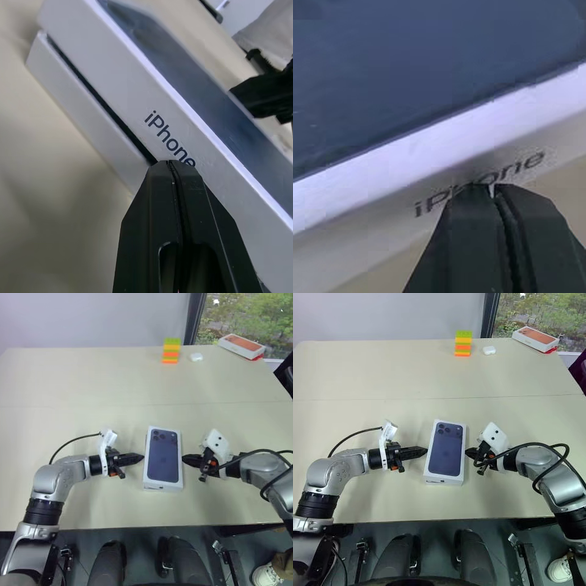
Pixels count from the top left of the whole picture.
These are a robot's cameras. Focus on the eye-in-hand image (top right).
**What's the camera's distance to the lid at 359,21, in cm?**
It's roughly 9.5 cm from the lens.

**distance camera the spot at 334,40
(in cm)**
Approximately 9.3 cm.

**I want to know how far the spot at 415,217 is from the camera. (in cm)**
Looks like 9.6 cm.

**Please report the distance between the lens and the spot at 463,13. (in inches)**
Around 3.8 in.

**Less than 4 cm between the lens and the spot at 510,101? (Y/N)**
N

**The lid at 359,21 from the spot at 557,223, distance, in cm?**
Best guess: 5.0 cm.

